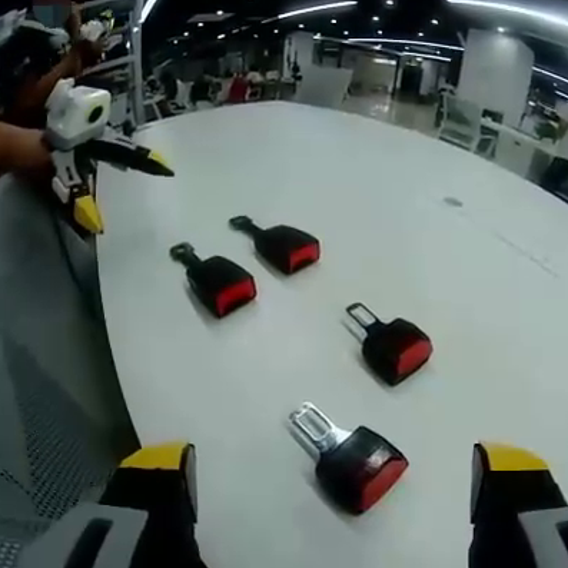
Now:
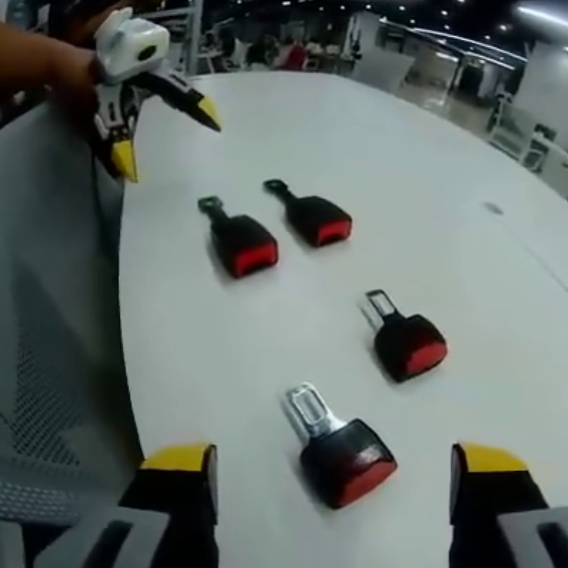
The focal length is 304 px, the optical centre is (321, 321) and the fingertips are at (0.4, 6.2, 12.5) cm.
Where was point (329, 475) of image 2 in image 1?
[343, 485]
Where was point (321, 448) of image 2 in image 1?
[331, 461]
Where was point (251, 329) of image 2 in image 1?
[243, 363]
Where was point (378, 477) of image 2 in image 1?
[391, 477]
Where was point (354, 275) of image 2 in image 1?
[331, 293]
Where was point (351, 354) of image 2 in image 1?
[341, 367]
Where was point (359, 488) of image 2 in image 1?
[376, 491]
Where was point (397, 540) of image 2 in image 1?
[421, 533]
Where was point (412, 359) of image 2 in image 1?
[401, 361]
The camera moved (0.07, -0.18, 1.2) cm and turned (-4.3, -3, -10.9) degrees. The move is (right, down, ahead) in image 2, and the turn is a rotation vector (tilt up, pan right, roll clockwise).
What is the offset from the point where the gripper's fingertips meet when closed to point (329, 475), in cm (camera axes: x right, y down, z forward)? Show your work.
Match in image 1: (343, 485)
Lens distortion: too large to triangulate
Depth by eye ≈ 17.1 cm
Right of the camera ≈ 0.5 cm
Down from the camera ≈ 9.5 cm
From the fingertips = (right, down, depth) − fingertips = (0.5, 9.5, 17.1) − (0.4, 6.2, 12.5) = (0.1, 3.3, 4.6) cm
Is that point where the fingertips would close? no
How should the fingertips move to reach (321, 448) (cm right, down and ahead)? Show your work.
Match in image 1: (331, 461)
Lens distortion: too large to triangulate
Depth by eye ≈ 18.2 cm
Right of the camera ≈ 0.0 cm
Down from the camera ≈ 8.1 cm
From the fingertips = (right, down, depth) − fingertips = (0.0, 8.1, 18.2) − (0.4, 6.2, 12.5) = (-0.4, 1.9, 5.7) cm
Is that point where the fingertips would close? no
